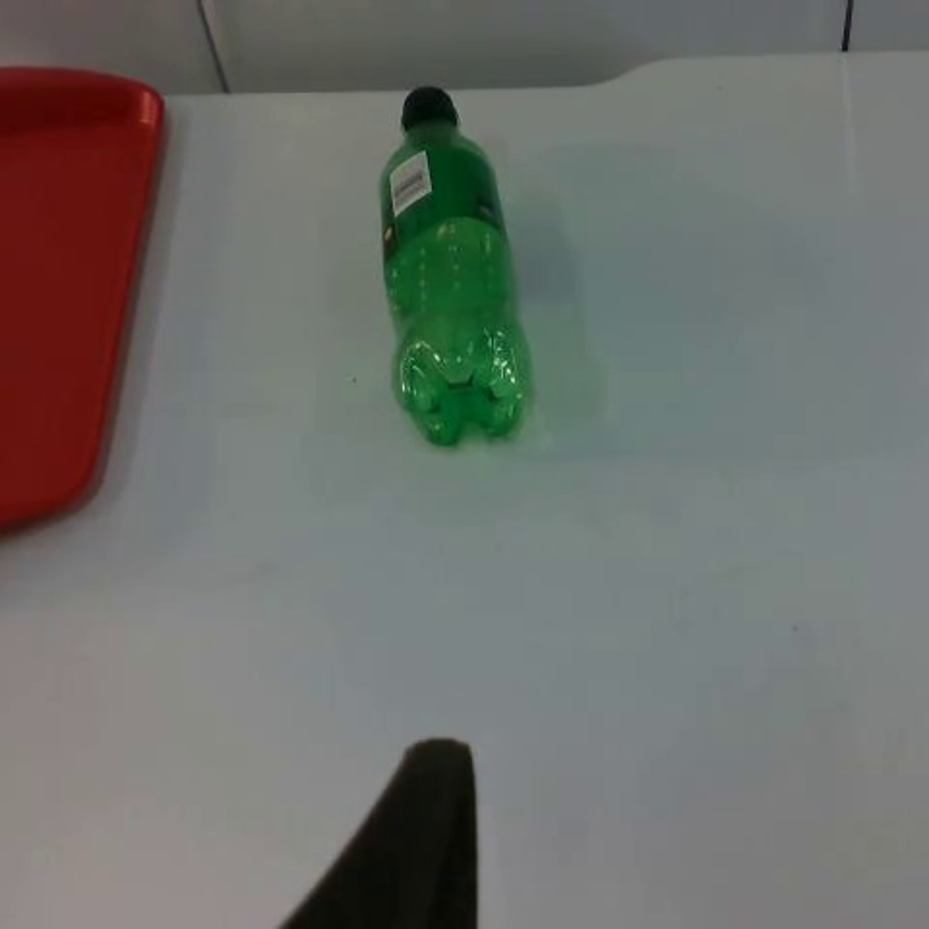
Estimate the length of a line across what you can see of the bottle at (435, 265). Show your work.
Real span ≈ 6.1 cm
Opposite edges: (384, 271), (509, 258)
Apparent span = sqrt((509 - 384)^2 + (271 - 258)^2) = 126 px
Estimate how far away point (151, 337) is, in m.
0.609
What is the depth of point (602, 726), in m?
0.437
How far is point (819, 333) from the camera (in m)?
0.565
